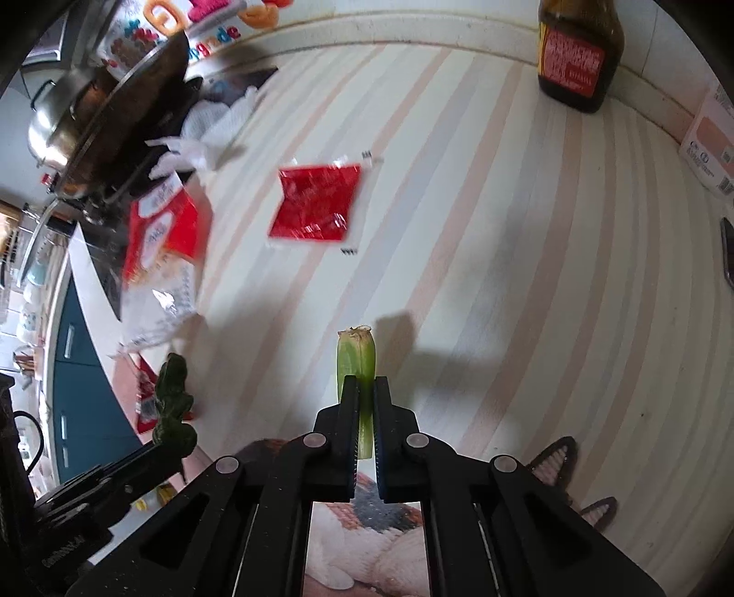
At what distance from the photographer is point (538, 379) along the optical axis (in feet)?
0.447

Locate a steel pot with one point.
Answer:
(60,124)

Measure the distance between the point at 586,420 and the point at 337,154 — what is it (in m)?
0.259

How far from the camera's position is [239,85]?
294mm

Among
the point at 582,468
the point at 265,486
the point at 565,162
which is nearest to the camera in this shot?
the point at 265,486

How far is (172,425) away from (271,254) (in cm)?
14.6

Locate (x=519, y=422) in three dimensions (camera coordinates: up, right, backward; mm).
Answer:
(-62, 87, -135)

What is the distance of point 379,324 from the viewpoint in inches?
6.70

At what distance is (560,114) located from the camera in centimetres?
15.7

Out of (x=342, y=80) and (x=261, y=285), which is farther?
(x=342, y=80)

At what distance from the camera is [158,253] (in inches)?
9.25

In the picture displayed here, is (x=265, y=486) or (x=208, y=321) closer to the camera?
(x=265, y=486)

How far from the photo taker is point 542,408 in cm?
13.2

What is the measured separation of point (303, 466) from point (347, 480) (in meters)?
0.011

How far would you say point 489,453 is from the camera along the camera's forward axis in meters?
0.138

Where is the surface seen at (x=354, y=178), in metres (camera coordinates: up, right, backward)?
(0.095, -0.007, -0.189)

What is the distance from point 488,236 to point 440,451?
13.5cm

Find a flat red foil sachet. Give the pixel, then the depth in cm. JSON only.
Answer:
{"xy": [317, 202], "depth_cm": 19.3}

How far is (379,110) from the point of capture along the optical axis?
20.4 cm
